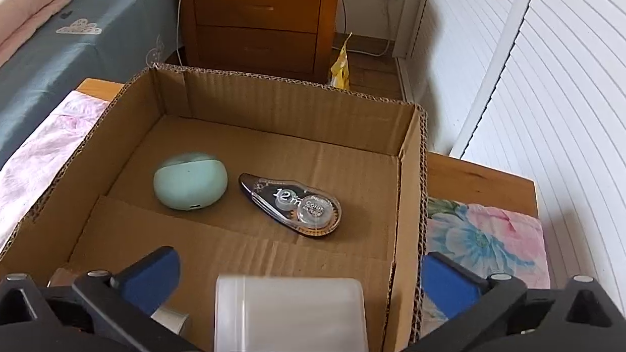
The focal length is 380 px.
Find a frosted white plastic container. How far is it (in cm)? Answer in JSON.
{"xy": [290, 313], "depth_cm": 19.7}
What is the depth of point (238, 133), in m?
0.355
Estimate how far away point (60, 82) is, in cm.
59.0
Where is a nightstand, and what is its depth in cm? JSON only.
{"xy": [260, 5], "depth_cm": 100.5}
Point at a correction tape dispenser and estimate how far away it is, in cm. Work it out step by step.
Position in the image: (292, 206)
Endpoints: (239, 185), (339, 223)
Size in pixels = √((339 − 239)² + (223 − 185)²) = 107 px
Physical size ≈ 8.4 cm
Depth = focal length × physical size ÷ size in pixels = 380 × 8.4 ÷ 107 = 29.8 cm
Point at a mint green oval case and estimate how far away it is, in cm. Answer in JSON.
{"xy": [190, 180], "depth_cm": 28.1}
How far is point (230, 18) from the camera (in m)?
1.043
